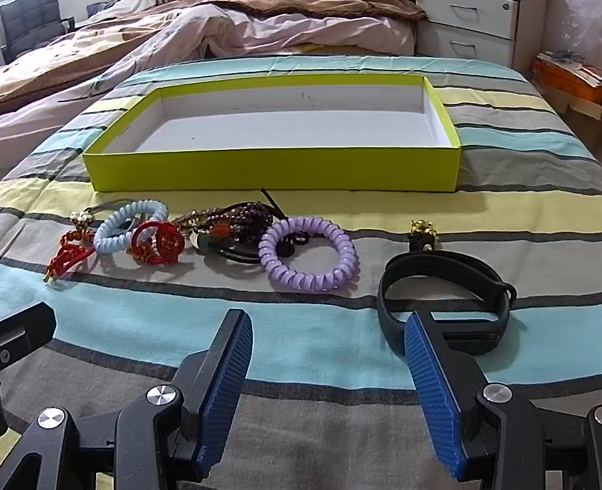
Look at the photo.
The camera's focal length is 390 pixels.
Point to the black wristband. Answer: <445, 298>
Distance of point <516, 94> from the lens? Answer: Roughly 37.6 cm
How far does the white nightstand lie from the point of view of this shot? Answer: Roughly 104.2 cm
